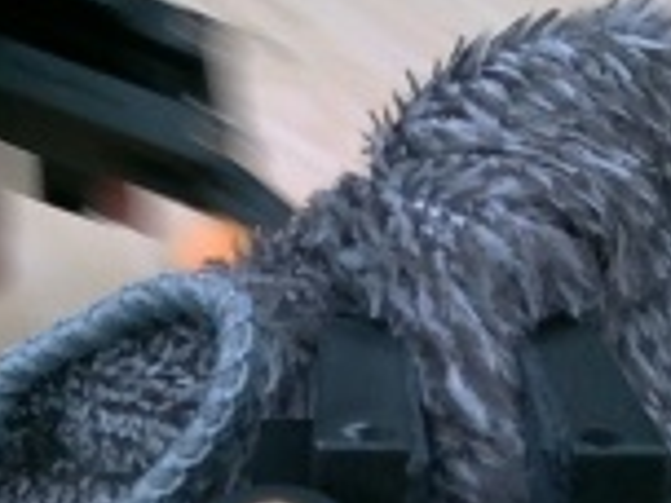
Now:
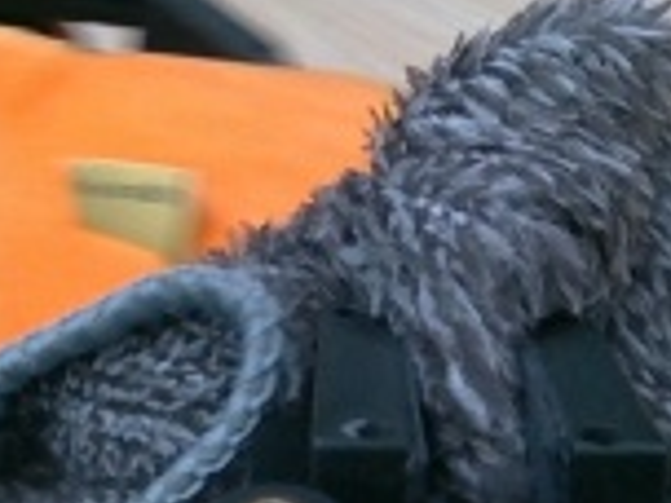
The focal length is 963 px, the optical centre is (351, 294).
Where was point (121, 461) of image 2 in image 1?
moved
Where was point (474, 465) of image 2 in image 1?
moved
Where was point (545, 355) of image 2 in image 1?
on the gripper
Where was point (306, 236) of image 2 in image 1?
moved
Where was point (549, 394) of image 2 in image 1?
on the gripper
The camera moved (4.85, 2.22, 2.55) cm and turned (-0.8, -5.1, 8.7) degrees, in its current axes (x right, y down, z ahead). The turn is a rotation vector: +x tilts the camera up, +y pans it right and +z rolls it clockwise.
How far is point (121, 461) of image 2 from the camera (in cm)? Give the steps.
In image 1: it moved, so can't triangulate
Depth by eye ~ 9.3 cm
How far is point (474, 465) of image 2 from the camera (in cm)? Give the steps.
In image 1: it moved, so can't triangulate
Depth by eye ~ 8.1 cm
